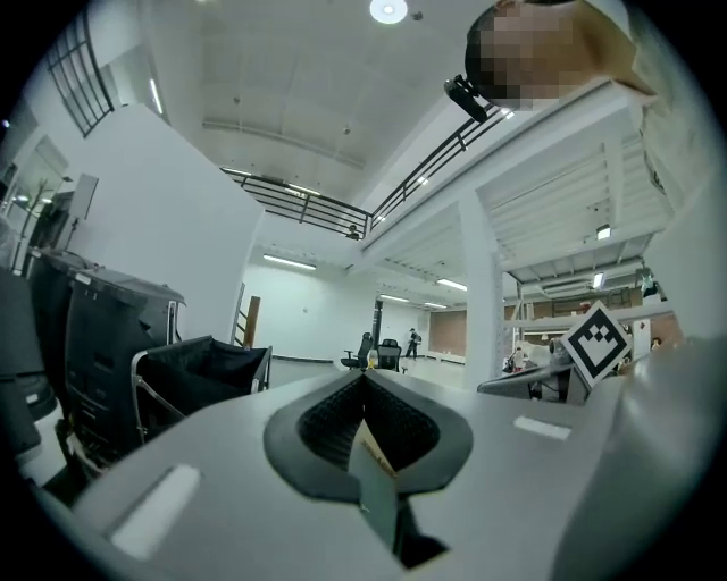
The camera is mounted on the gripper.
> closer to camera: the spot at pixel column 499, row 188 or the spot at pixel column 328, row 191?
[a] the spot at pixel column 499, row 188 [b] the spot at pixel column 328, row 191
[a]
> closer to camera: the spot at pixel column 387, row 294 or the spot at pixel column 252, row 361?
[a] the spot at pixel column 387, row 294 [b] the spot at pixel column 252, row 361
[b]
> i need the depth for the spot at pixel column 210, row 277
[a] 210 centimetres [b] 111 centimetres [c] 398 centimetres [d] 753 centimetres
[b]
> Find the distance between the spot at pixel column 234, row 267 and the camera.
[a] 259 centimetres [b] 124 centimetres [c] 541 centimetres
[b]
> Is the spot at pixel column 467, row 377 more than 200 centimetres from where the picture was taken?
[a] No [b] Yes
[a]
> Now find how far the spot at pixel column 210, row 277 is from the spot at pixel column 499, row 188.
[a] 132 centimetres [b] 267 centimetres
[b]
